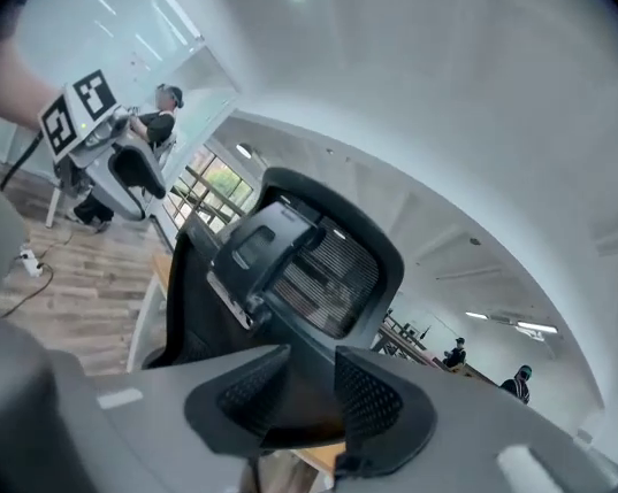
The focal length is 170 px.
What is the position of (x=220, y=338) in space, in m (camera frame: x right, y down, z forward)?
(-0.167, 0.169, 0.278)

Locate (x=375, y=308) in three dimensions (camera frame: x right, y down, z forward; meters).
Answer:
(0.092, 0.084, 0.219)

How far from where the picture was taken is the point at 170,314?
0.348 m

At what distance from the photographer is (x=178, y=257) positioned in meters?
0.325

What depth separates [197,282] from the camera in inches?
11.98

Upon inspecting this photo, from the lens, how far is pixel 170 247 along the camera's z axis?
2.060m

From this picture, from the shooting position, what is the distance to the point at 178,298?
34.2cm

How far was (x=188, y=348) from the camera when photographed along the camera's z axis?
0.353 meters

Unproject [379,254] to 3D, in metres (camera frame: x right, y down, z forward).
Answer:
(0.092, 0.010, 0.219)

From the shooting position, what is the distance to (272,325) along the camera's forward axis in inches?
8.22

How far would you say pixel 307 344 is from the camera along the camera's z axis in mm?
189

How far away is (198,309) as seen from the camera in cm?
31.0
